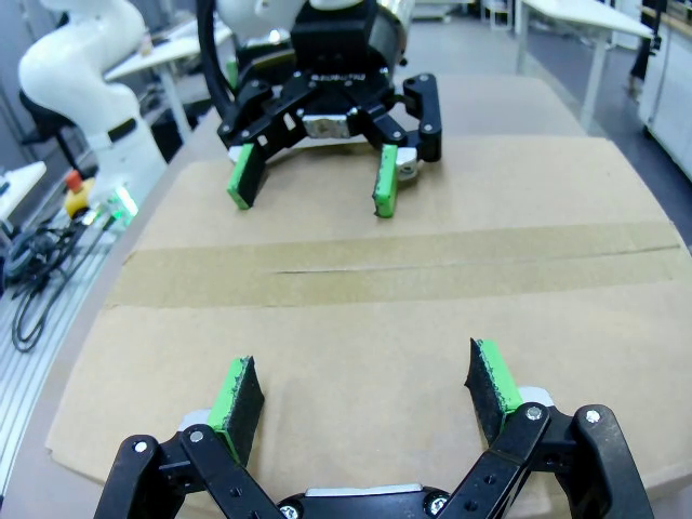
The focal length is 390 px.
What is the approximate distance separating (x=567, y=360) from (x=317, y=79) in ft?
0.76

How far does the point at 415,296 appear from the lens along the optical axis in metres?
0.18

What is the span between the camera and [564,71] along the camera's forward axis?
2648 mm

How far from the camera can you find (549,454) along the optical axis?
86 mm

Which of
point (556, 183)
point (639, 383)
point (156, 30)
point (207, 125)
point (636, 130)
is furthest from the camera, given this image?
point (156, 30)

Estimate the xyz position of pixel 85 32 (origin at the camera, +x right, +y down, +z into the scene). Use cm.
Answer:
(-39.7, -35.9, 43.1)

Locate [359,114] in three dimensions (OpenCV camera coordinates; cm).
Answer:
(0.8, -9.8, 23.8)

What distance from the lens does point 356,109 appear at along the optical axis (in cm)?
23.6

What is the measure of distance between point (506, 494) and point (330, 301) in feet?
0.44

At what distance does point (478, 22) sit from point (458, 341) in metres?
4.57

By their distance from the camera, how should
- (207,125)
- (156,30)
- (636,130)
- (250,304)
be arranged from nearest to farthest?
1. (250,304)
2. (207,125)
3. (636,130)
4. (156,30)

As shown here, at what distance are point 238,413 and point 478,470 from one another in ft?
0.24

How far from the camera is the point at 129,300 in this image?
0.20 metres

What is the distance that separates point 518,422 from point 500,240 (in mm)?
134

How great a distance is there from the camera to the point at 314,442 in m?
0.14

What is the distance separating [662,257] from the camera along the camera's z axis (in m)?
0.17

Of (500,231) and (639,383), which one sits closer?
(639,383)

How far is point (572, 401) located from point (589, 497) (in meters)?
0.07

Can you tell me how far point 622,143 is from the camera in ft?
6.12

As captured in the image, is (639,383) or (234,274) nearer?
(639,383)

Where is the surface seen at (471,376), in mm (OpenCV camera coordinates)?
(46, 40, 136)

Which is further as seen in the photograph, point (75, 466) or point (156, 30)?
point (156, 30)

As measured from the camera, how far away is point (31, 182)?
0.72 metres
